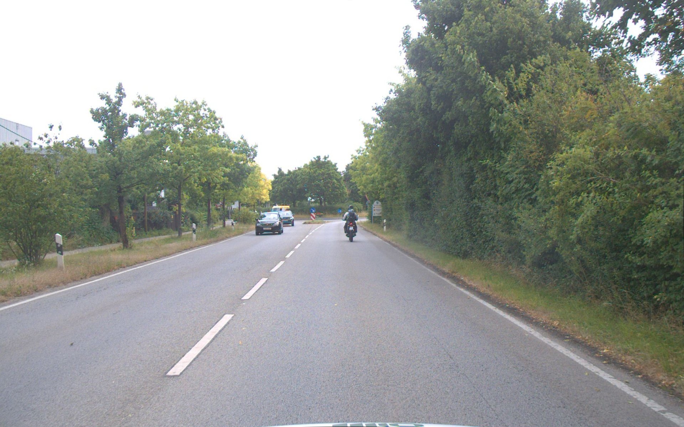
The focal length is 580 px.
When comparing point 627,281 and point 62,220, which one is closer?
point 627,281

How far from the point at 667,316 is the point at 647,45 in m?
3.33

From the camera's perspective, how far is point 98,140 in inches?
953

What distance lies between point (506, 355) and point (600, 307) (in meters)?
2.94

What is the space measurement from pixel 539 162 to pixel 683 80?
388 cm

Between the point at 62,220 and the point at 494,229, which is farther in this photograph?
the point at 62,220

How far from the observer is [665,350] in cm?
614

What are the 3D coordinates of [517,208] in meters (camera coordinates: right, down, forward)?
(3.19, -0.03, 10.79)

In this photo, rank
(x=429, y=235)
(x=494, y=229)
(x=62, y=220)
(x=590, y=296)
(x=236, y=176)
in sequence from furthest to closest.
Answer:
1. (x=236, y=176)
2. (x=429, y=235)
3. (x=62, y=220)
4. (x=494, y=229)
5. (x=590, y=296)

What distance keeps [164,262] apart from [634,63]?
49.3ft

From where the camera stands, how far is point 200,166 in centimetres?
3126

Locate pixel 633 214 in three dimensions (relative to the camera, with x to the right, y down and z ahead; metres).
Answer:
(3.95, 0.06, 7.96)

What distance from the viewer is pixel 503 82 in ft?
42.8

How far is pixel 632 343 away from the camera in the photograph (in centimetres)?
653

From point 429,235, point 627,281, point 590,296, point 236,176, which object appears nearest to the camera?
point 627,281

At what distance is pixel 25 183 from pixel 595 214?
47.2 feet

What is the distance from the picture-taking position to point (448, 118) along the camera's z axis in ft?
51.5

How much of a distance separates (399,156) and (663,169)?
56.5ft

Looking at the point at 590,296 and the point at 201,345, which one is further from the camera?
the point at 590,296

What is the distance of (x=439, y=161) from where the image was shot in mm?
20952

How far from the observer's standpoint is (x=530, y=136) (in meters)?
11.3

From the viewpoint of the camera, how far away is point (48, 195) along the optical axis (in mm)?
15823

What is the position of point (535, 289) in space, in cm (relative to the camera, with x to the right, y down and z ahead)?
(354, 142, 1082)
